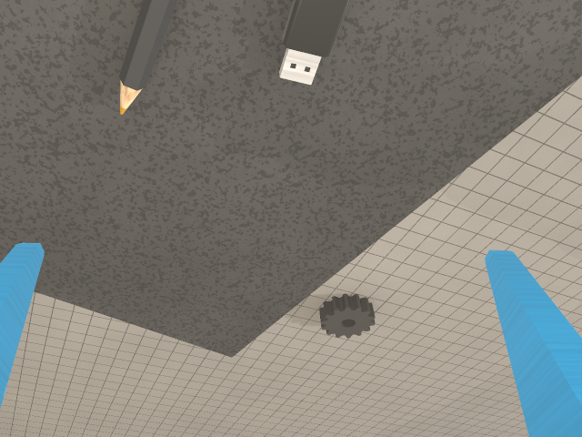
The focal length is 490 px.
the plug at 310,36 observed depth (cm):
16.6
the gear at 346,316 camera range (cm):
28.1
estimated depth of point 204,8 (cm):
16.4
point 366,234 depth (cm):
24.7
the plug at 310,36 distance from point 366,234 (cm):
11.1
lens-to-point 37,207 distance (cm):
22.2
